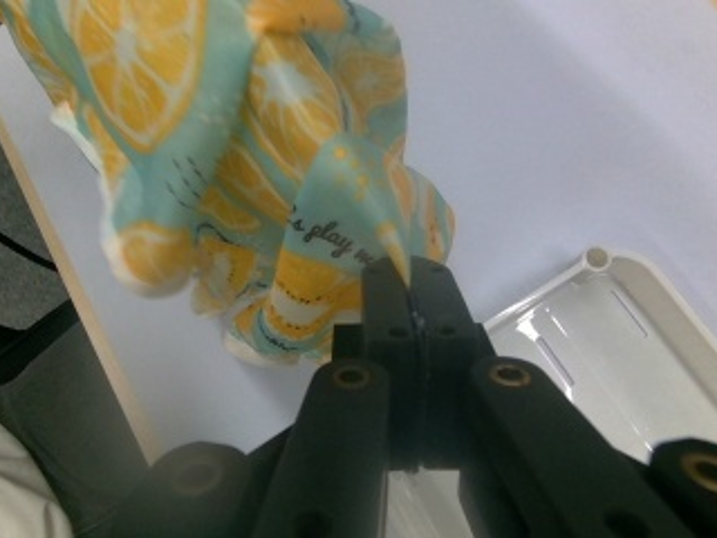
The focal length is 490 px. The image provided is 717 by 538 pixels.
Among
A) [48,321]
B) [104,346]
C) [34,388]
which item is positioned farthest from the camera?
[48,321]

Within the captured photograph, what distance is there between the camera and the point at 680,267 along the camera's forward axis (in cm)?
31.3

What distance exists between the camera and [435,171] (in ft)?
1.154

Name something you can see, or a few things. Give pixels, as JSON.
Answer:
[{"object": "bag", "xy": [256, 144]}]

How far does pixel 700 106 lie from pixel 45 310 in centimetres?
126.2

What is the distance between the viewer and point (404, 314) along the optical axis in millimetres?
88

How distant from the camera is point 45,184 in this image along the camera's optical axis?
1.334 ft

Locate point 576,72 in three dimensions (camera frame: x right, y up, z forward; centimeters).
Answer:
(15.7, 14.1, 34.7)

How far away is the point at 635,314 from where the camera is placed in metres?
0.309

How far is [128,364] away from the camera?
36.4 centimetres

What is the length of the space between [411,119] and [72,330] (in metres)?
0.430

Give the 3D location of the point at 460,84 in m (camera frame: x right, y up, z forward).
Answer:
(0.076, 0.137, 0.360)

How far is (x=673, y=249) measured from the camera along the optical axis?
315 millimetres

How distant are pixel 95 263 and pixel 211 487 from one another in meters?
0.382

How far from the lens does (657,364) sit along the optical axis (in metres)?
0.302

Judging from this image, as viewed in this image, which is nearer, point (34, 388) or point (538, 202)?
point (538, 202)

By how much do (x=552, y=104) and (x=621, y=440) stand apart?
9.04 inches

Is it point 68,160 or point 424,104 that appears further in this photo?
point 68,160
